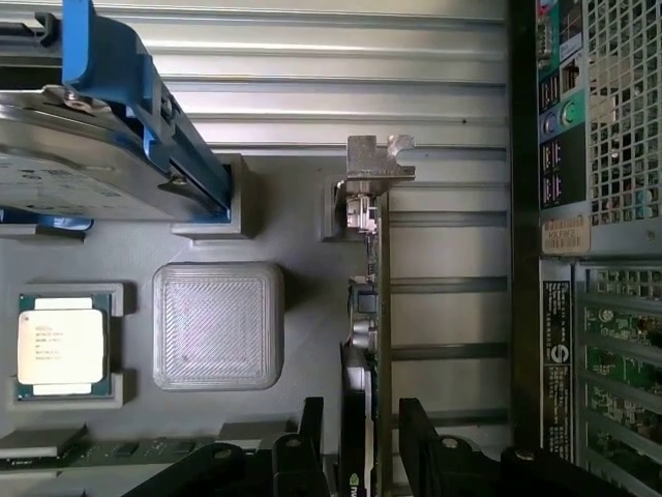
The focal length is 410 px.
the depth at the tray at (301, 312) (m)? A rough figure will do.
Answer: ~0.23 m
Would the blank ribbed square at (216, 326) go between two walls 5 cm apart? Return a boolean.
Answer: true
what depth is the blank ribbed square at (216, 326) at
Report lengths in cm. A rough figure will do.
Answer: ~9 cm
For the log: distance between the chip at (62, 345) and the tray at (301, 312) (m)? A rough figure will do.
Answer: ~0.12 m
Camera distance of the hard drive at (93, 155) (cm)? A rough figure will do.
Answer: ~11 cm
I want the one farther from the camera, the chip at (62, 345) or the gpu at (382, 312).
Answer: the chip
